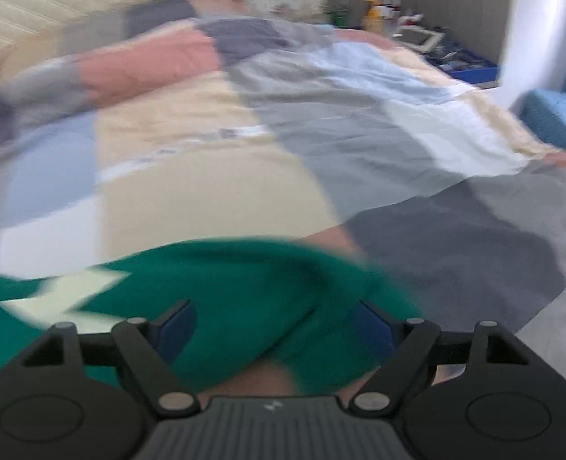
distance from camera to point 467,99? I need it in cm. Round it. Spell it out. Answer: forty-six centimetres
Is the camera closer to point 7,304 than to point 29,87? Answer yes or no. Answer: yes
For this image, is the camera closer to point 210,343 or not, when compared with point 416,212? Answer yes or no. Answer: yes
In this picture, how far from the camera is point 64,251? I need it in cm. Round it. Spell it out. Answer: thirty-one centimetres
Please report the distance between the lens and point 299,85. I need it in cm. Round it. Spell it out. Answer: fifty-one centimetres
Distance, point 29,87 to point 467,99? I need it in cm. Round it. Spell it out. Answer: eighty-one centimetres
